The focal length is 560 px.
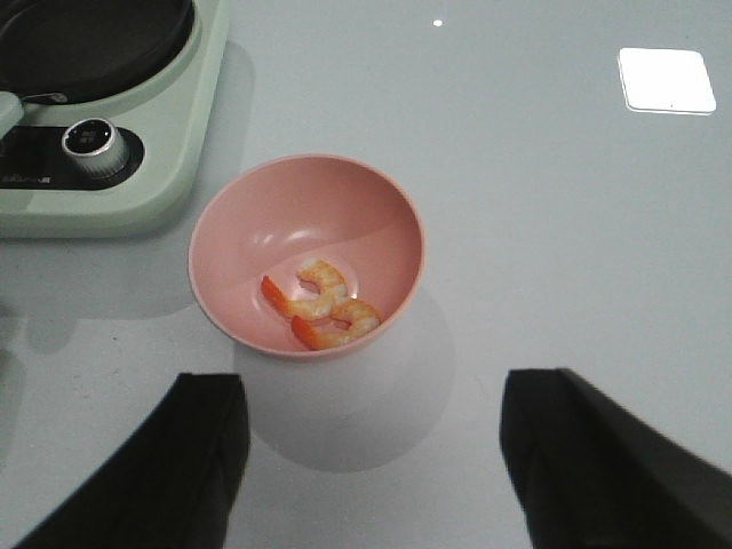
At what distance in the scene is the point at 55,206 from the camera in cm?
33.5

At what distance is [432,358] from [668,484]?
0.277 m

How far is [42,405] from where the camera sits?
0.338 m

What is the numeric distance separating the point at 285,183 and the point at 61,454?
20.4 cm

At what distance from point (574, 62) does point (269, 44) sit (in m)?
0.260

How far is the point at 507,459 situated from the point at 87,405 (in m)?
0.300

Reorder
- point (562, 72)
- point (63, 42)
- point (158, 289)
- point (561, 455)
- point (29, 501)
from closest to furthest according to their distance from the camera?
1. point (561, 455)
2. point (29, 501)
3. point (158, 289)
4. point (63, 42)
5. point (562, 72)

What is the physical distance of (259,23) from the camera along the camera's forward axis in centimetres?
50.5

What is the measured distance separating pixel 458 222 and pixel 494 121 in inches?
3.97

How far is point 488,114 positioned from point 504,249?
124 millimetres

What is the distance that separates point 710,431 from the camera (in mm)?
324

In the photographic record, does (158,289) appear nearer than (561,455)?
No

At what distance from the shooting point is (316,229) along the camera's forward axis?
375 mm

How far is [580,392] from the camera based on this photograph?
100 mm

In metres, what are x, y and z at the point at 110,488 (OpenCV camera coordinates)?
(-0.036, 0.032, 0.080)

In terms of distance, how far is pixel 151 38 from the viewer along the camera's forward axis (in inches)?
16.49

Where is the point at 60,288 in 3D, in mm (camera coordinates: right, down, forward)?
(-201, 18, 377)

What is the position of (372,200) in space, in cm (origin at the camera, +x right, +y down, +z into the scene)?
(0.6, -3.8, 35.7)

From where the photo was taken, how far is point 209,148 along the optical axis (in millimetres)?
435

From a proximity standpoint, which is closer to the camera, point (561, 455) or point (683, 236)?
point (561, 455)

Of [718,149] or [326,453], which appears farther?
[718,149]

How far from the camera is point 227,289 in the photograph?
0.337 metres

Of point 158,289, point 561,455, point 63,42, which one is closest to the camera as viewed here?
point 561,455
